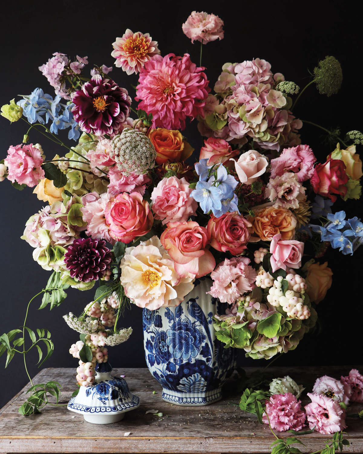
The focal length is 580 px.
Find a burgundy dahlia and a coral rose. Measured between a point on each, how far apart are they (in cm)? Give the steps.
Burgundy dahlia: at (101, 106), depth ≈ 106.3 cm
Coral rose: at (188, 248), depth ≈ 101.1 cm
Gap across the image ≈ 30.2 cm
Depth gap = 106.3 - 101.1 = 5.2 cm
Straight-line distance = √(gap across the image² + depth gap²) = √(30.2² + 5.2²) = 30.6 cm
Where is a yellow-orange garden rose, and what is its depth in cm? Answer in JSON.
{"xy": [272, 224], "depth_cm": 105.9}
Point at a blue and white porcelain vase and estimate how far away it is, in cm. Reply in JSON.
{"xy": [188, 348], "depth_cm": 113.4}
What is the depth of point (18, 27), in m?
1.514
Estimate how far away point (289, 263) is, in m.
1.044
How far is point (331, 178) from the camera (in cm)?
110.2
